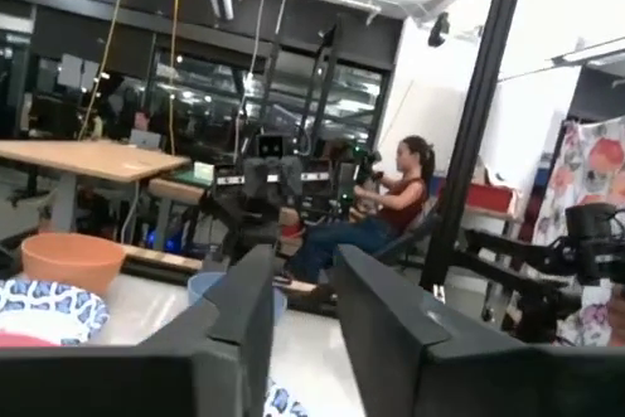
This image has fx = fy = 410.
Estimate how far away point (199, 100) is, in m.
4.598
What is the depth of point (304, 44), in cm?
468.4
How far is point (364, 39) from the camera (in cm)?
474.7
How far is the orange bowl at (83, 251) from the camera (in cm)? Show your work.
Physical size: about 16.5 cm
Opposite edges: (22, 247), (118, 271)
Apparent size = sqrt((118 - 22)^2 + (271 - 247)^2) = 99 px
Distance from the camera = focal length * physical size / apparent size = 410 * 16.5 / 99 = 68.3 cm
